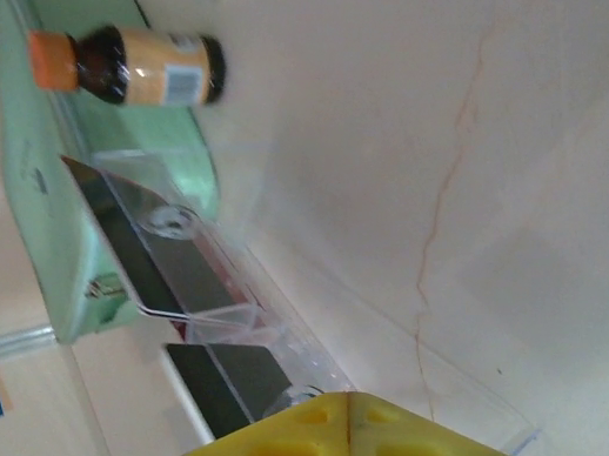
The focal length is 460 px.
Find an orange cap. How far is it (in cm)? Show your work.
Location: (52, 54)
Edge pixels: (52, 33), (52, 88)
Apparent size = 88 - 33 = 55 px
Physical size ≈ 2.7 cm
Depth = focal length · physical size / apparent size = 460 · 2.7 / 55 = 22.6 cm
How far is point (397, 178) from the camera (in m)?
0.20
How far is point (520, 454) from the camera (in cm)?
18.6
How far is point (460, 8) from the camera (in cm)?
16.7
